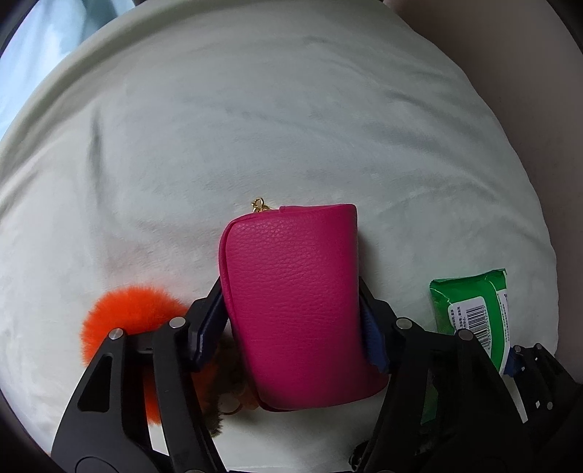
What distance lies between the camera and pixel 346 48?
0.519 feet

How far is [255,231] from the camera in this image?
0.276 ft

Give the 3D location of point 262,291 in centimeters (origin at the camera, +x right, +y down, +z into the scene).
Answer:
(-1.1, 2.4, 8.1)

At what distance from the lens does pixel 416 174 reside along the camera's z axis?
0.134m

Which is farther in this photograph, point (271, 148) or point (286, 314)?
point (271, 148)

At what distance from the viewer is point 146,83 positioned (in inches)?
5.77

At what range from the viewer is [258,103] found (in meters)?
0.143

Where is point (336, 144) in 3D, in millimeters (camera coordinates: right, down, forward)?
(29, -52, 136)

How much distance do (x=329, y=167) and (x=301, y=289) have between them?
0.080 meters

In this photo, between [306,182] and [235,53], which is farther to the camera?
[235,53]

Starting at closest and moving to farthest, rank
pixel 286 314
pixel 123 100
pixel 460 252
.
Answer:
1. pixel 286 314
2. pixel 460 252
3. pixel 123 100

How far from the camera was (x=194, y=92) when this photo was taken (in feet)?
0.477

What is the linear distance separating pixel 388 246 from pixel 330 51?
177mm

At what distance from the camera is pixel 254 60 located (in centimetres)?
15.3

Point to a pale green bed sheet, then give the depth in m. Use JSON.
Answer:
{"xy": [292, 120], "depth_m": 0.140}

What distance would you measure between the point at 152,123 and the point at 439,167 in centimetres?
22.1

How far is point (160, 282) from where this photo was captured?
0.111m

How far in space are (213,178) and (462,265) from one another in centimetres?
17.2
